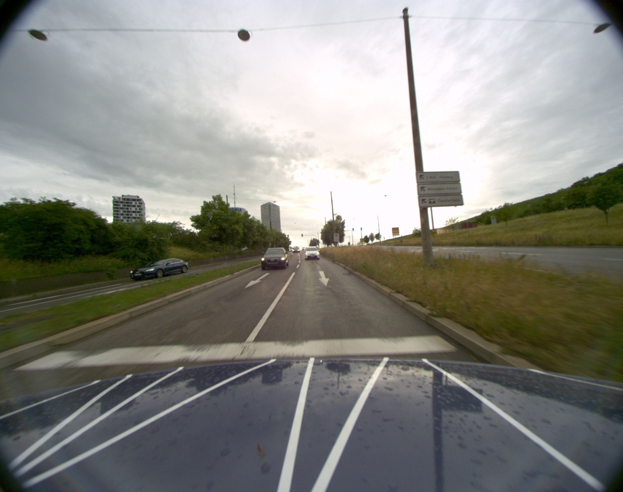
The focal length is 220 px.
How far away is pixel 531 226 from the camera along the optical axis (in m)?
35.1

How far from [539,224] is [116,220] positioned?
58.3 meters

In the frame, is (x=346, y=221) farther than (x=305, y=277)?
Yes

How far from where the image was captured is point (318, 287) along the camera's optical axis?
887 cm

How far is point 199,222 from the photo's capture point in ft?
117

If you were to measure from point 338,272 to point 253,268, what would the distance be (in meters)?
6.64

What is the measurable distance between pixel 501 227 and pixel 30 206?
61345 mm

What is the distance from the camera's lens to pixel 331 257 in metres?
24.2

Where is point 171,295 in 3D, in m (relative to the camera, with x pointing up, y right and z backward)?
(-1.62, -4.85, -7.55)

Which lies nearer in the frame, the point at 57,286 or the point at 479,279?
the point at 479,279

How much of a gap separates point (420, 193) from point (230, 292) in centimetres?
871

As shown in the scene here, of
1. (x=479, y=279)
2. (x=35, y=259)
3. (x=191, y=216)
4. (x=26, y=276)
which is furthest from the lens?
(x=191, y=216)

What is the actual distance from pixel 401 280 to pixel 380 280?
0.79 metres

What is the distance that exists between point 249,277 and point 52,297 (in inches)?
388

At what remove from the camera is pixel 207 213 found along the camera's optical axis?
121 feet

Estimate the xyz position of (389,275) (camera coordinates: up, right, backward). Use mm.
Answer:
(-1042, 2929, -8360)

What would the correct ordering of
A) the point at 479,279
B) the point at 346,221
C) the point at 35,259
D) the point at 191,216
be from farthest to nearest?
the point at 346,221 → the point at 191,216 → the point at 35,259 → the point at 479,279

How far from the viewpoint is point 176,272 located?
56.8ft

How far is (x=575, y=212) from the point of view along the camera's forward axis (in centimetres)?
3709

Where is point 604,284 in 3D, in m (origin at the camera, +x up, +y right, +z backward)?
(-0.72, 5.81, -4.36)

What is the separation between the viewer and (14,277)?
10.9 m

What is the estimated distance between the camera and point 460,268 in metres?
7.66

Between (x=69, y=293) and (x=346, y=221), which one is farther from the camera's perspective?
(x=346, y=221)
